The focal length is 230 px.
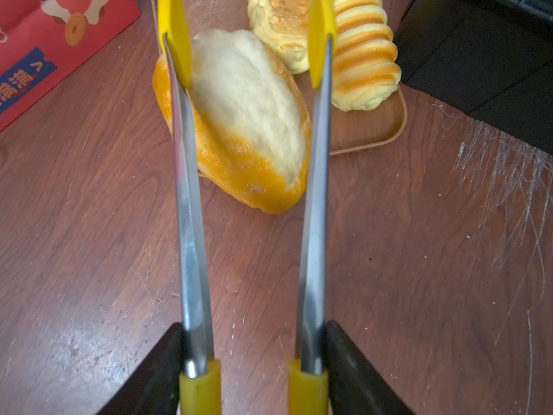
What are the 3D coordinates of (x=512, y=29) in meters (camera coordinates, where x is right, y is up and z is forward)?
(0.161, 0.114, 0.173)

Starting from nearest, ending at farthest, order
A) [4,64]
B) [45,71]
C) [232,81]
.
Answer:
[232,81] → [4,64] → [45,71]

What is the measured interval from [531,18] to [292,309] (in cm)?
24.4

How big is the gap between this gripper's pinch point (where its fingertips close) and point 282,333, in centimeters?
10.7

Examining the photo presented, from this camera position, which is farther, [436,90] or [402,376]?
[436,90]

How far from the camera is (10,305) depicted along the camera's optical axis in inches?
6.51

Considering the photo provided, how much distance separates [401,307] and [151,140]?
261 millimetres

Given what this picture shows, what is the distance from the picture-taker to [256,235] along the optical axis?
7.98 inches

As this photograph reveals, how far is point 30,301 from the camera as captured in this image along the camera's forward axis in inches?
6.61

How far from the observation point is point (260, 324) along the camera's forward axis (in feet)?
0.62

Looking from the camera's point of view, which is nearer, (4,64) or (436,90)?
(4,64)

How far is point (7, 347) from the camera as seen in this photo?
0.527 feet

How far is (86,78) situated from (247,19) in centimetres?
16.9

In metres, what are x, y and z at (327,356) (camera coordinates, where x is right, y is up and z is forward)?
(0.015, -0.042, 0.073)

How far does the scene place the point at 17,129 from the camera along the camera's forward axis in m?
0.19

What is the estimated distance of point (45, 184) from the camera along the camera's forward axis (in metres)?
0.18

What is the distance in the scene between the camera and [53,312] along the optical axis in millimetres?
169

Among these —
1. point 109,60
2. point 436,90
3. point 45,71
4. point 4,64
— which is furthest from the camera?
point 436,90

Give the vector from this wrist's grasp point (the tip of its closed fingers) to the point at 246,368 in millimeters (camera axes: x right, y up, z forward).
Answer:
(-17, -68, 88)

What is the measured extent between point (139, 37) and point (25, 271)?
0.730ft

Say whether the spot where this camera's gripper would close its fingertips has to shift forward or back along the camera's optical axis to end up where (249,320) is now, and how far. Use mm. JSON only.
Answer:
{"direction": "forward", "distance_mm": 94}

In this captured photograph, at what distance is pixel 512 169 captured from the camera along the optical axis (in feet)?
0.83

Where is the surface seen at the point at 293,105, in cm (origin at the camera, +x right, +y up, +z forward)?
(1.0, 6.0, 14.9)

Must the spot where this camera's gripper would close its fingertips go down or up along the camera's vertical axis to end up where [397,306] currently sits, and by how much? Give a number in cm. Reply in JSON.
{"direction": "down", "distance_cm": 3.0}

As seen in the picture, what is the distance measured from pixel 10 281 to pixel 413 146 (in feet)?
1.22

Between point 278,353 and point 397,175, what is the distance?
7.25 inches

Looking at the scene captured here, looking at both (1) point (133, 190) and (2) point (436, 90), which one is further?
(2) point (436, 90)
